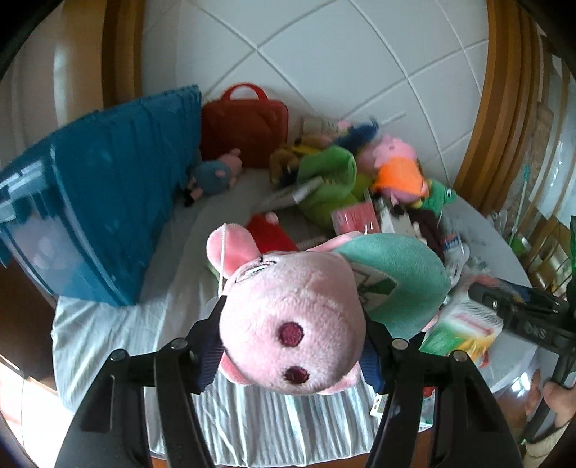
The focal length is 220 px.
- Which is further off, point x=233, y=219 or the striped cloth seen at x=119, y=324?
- Point x=233, y=219.
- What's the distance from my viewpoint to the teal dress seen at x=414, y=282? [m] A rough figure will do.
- Roughly 0.12 meters.
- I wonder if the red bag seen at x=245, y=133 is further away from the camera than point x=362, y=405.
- Yes.
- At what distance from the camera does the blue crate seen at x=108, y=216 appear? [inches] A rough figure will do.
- Roughly 8 inches.
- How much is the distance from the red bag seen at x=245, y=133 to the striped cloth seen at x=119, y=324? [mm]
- Roughly 603 millimeters.
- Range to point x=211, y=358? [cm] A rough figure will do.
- Roughly 8 centimeters.
